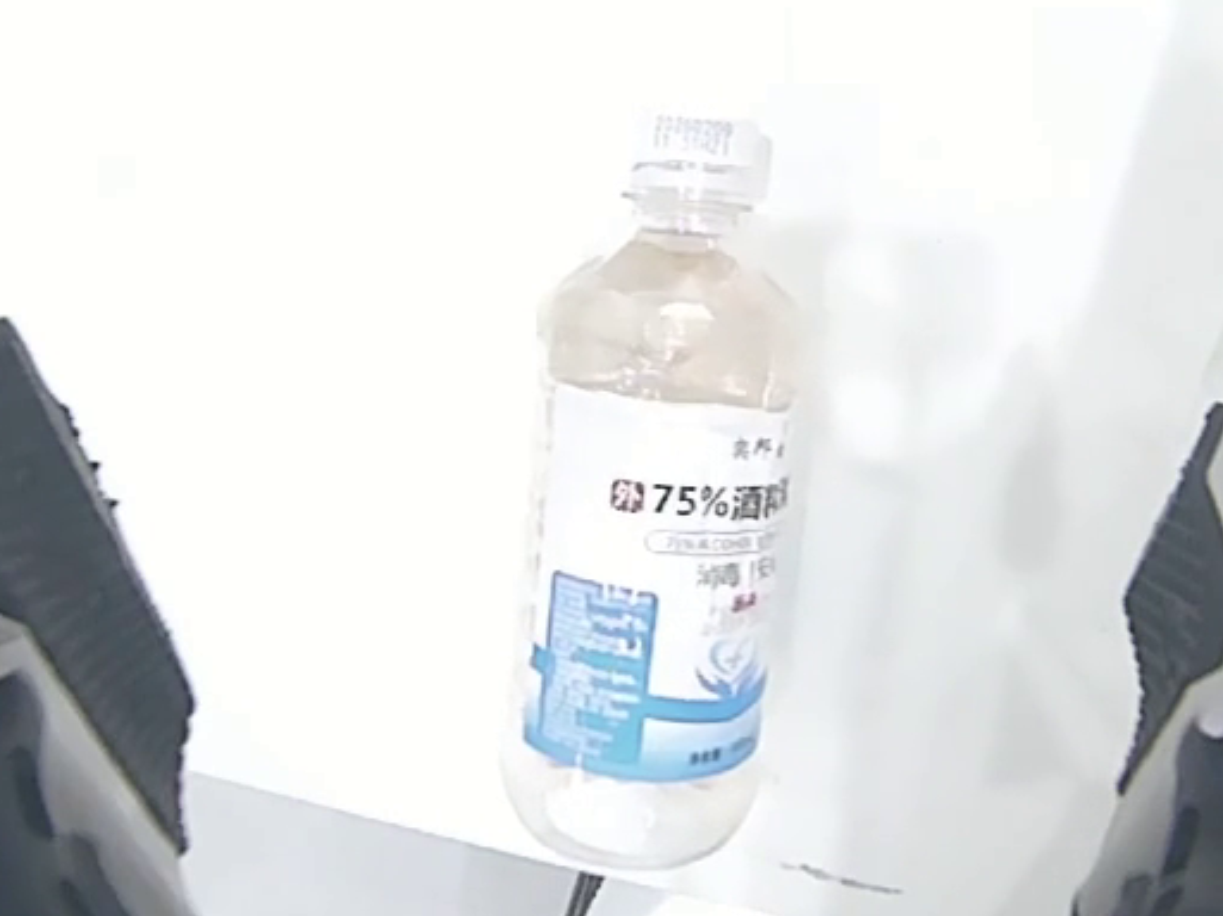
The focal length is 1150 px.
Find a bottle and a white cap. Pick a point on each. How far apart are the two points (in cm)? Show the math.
Bottle: at (663, 347), depth ≈ 25.7 cm
White cap: at (685, 153), depth ≈ 26.2 cm
Difference in the image plane ≈ 4.5 cm
Depth difference = 26.2 − 25.7 = 0.5 cm
Distance = √(difference in the image plane² + depth difference²) = √(4.5² + 0.5²) = 4.5 cm
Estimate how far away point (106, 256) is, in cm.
32.1
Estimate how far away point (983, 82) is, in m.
0.295
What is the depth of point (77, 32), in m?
0.311
